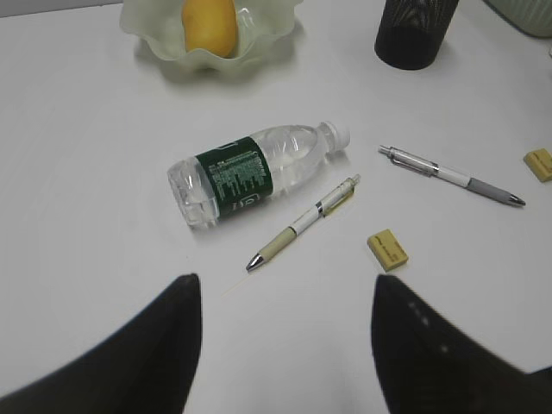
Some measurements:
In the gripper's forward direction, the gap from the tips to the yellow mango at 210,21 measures 42.7 cm.
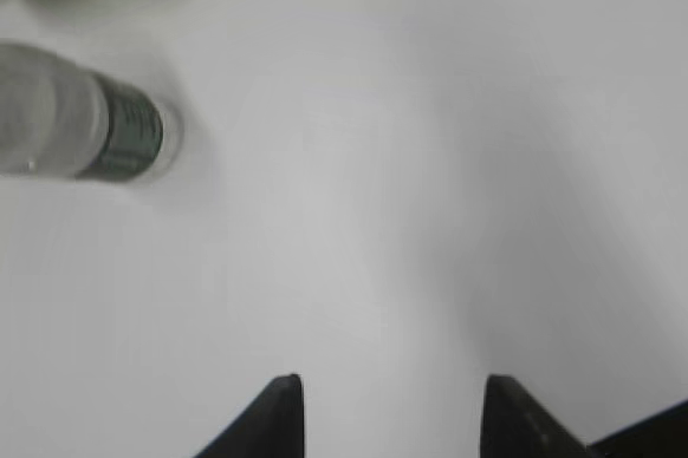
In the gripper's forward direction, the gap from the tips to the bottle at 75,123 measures 15.1 cm.
